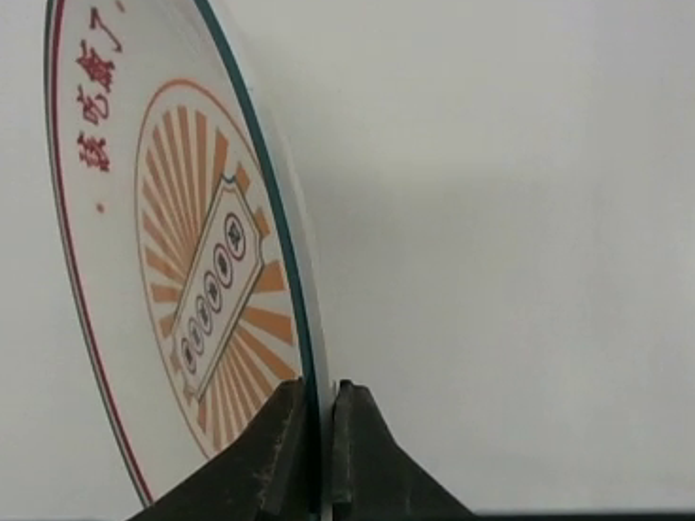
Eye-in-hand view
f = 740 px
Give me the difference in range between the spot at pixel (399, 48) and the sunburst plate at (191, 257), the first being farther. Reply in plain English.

It's 7.9 cm farther away.

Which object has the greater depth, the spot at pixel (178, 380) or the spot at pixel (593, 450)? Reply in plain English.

The spot at pixel (593, 450) is farther.

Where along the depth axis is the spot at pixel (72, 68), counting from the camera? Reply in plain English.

It's roughly 22.0 cm from the lens.

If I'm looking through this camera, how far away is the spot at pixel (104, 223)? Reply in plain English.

Depth: 22.9 cm.

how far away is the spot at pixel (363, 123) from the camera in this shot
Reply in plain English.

28.5 cm or so.

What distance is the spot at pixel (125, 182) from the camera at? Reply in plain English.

21.7 cm from the camera.

